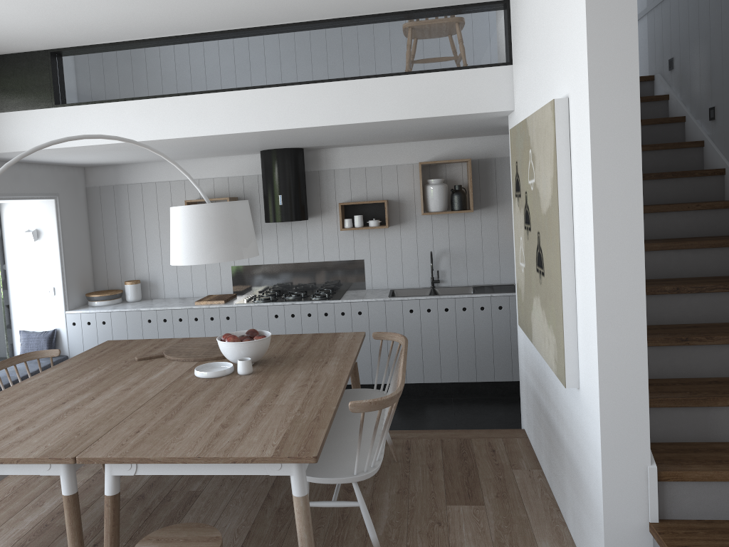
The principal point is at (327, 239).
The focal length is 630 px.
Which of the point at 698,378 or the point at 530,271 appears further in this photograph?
the point at 530,271

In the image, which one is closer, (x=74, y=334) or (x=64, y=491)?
(x=64, y=491)

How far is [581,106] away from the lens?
2.40m

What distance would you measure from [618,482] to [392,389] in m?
1.32

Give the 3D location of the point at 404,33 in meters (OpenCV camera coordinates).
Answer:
(0.50, -1.37, 4.16)

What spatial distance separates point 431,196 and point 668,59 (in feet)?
7.04

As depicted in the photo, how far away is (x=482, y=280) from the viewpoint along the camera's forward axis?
6.00 m

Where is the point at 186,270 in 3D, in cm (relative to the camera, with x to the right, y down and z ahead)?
(-145, 31, 642)

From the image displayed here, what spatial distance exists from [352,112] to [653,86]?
2.44m

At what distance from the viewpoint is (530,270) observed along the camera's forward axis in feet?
11.1

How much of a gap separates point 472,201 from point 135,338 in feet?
11.1

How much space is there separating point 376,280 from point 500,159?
5.37 feet

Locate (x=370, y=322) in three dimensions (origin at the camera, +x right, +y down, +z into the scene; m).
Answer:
(0.38, 0.74, 5.61)

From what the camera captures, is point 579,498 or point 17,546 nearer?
point 579,498

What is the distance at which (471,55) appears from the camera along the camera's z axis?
162 inches

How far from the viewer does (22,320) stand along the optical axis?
20.0ft

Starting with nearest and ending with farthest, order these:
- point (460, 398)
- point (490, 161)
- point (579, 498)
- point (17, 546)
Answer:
point (579, 498) → point (17, 546) → point (460, 398) → point (490, 161)

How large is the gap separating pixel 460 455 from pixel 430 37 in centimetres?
270

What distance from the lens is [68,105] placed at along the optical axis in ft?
14.6

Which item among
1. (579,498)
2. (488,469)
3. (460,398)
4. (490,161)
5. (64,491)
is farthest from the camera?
(490,161)

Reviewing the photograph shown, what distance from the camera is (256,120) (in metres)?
4.27

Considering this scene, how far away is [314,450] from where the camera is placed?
231 centimetres

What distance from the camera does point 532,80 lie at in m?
3.36
